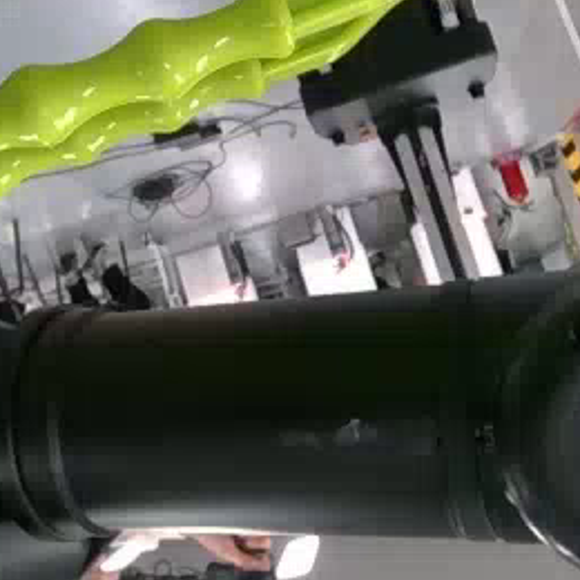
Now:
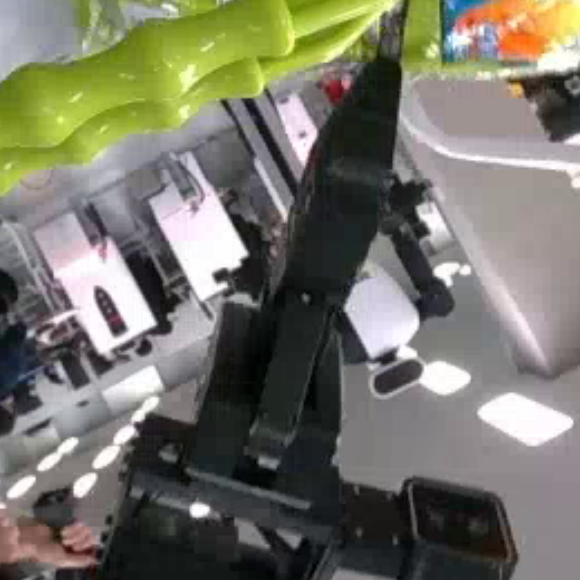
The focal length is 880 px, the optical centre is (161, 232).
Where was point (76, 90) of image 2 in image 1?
moved
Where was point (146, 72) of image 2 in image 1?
moved
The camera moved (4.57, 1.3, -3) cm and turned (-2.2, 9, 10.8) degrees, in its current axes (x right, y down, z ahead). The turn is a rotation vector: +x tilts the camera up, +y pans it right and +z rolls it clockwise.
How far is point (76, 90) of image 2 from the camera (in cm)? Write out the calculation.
Match in image 1: it moved, so can't triangulate
Depth by eye: about 14.6 cm
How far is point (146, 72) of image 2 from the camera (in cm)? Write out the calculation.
Match in image 1: it moved, so can't triangulate
Depth by eye: about 14.8 cm
